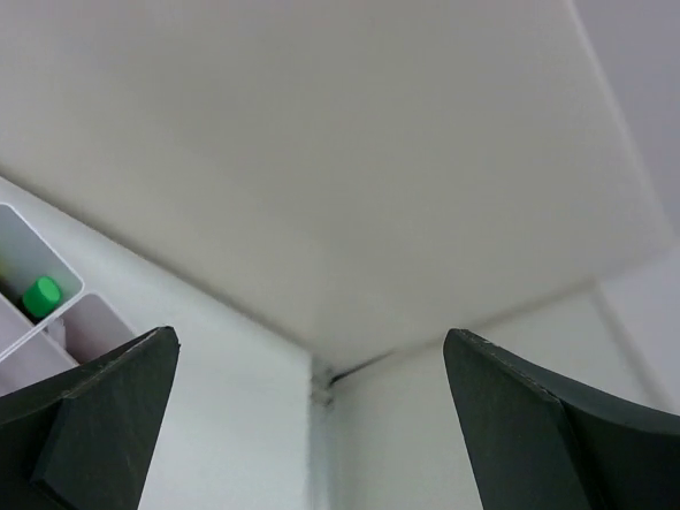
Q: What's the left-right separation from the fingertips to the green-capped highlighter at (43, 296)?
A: Left 22.0 centimeters.
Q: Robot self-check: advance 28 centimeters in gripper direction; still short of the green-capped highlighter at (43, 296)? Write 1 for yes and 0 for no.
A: 0
